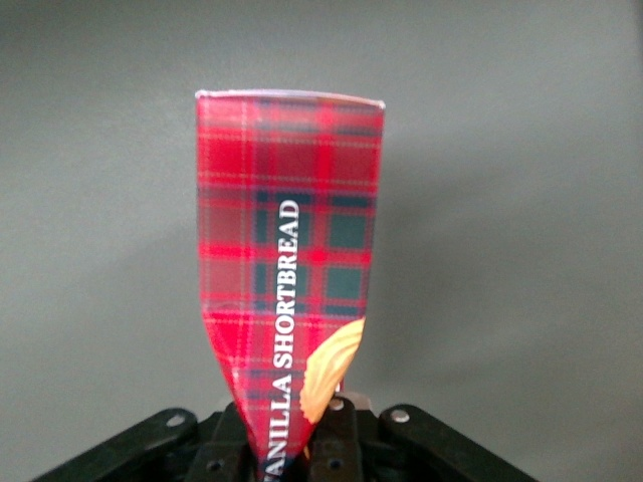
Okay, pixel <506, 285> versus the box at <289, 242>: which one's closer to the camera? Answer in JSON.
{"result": "box at <289, 242>"}
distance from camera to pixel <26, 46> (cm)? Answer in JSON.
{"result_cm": 30.6}
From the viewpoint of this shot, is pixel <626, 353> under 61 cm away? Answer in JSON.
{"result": true}
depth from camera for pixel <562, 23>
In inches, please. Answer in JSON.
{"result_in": 12.3}
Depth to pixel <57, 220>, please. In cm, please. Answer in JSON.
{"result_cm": 33.6}
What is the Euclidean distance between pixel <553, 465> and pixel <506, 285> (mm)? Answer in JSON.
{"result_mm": 209}
